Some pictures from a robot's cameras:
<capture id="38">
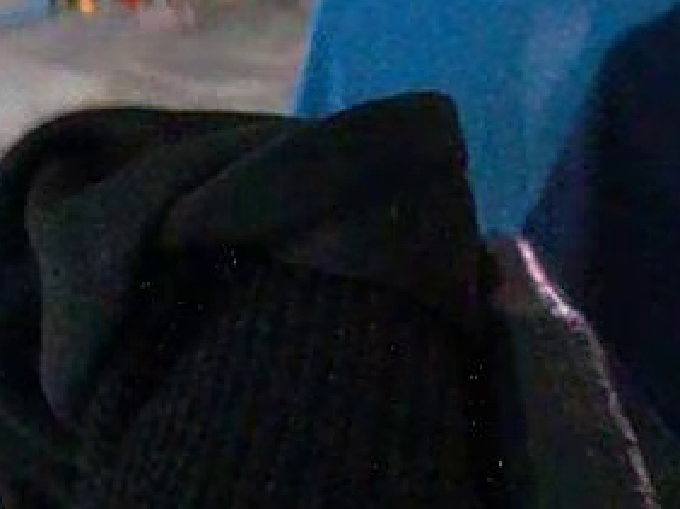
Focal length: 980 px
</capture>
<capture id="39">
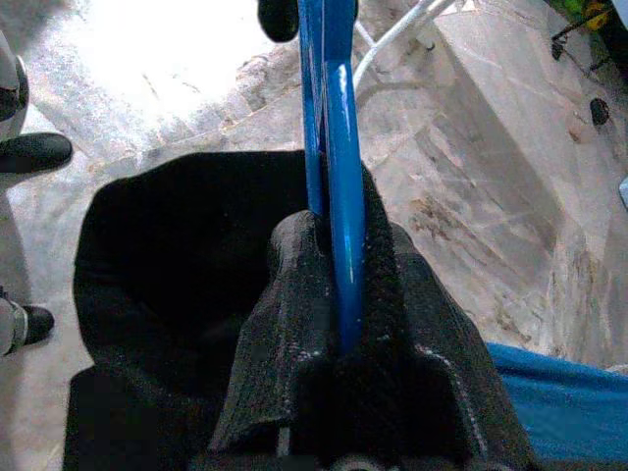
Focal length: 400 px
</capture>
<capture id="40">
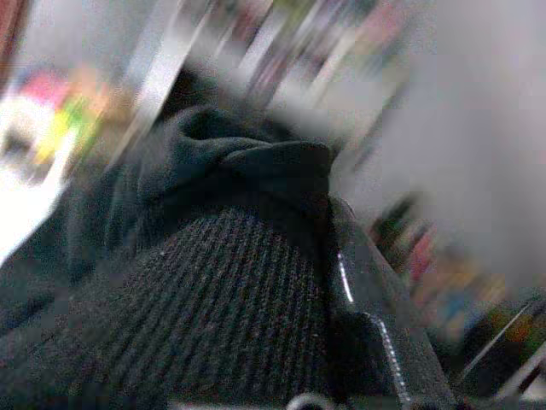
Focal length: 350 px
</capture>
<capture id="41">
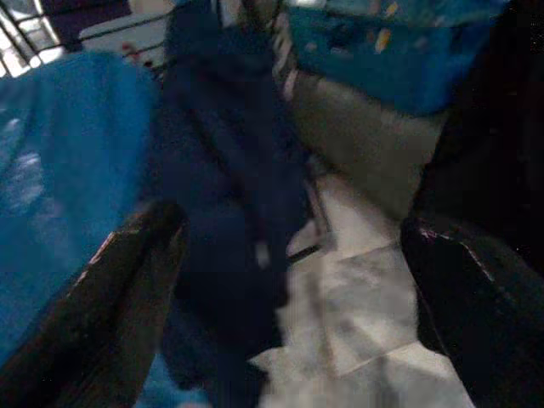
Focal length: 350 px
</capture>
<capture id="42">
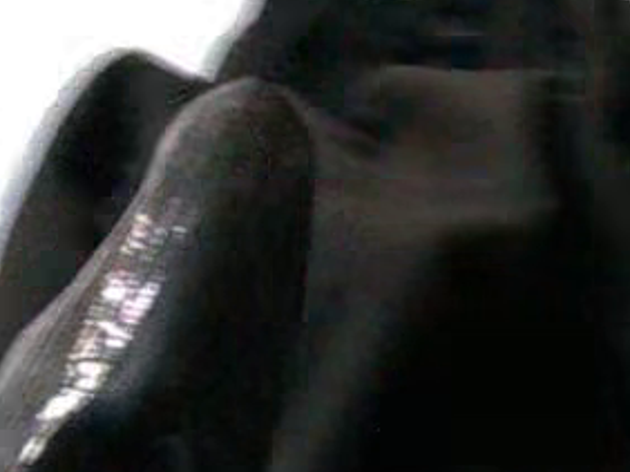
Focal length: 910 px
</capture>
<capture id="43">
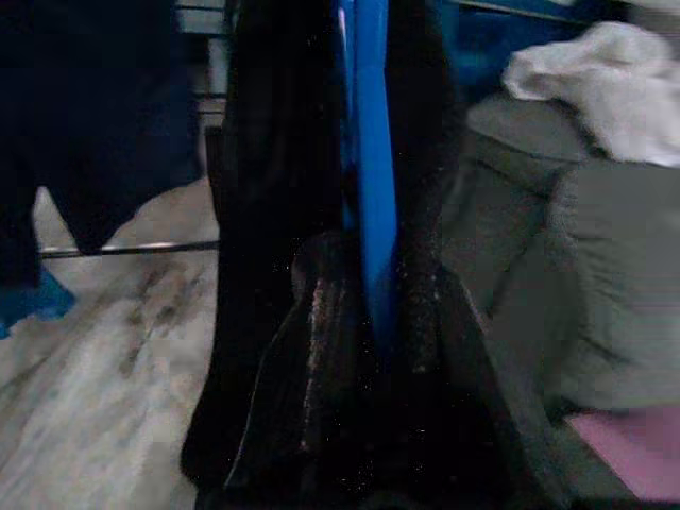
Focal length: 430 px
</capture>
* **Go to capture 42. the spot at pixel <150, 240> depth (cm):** 7.0
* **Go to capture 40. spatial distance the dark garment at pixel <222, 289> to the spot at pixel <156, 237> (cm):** 2.9
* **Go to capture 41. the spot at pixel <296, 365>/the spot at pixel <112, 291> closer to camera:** spot at pixel <112, 291>
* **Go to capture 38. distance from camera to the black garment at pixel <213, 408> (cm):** 6.4
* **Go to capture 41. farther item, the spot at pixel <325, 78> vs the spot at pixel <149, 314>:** spot at pixel <325, 78>
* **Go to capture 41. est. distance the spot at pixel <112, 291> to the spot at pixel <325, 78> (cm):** 94.5
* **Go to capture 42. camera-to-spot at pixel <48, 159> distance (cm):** 25.1
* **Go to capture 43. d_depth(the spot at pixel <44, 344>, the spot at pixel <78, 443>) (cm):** 11.3
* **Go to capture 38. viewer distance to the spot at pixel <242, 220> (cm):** 7.4
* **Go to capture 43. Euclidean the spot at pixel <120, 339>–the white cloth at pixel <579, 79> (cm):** 86.3
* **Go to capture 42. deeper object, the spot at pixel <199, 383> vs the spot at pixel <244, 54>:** spot at pixel <244, 54>
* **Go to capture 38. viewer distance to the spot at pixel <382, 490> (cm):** 6.0
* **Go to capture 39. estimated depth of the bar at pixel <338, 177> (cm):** 6.8
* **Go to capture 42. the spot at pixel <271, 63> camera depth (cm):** 30.8
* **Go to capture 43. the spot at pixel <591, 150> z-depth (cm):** 44.0
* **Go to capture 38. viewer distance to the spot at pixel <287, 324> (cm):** 6.8
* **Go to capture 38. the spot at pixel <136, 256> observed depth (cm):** 7.4
